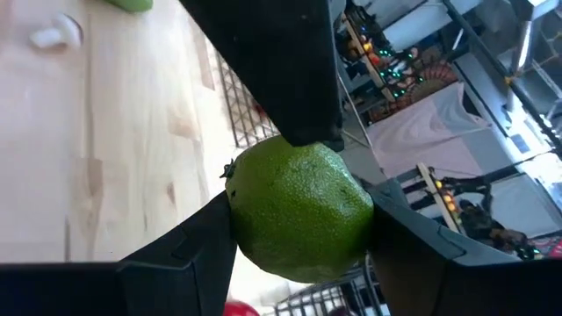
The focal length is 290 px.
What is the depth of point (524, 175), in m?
3.380
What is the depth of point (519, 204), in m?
3.345
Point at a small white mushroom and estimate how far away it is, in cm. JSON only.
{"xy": [63, 33], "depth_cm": 24.1}
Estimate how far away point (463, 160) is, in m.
3.976
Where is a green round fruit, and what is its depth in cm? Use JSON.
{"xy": [301, 205], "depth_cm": 8.2}
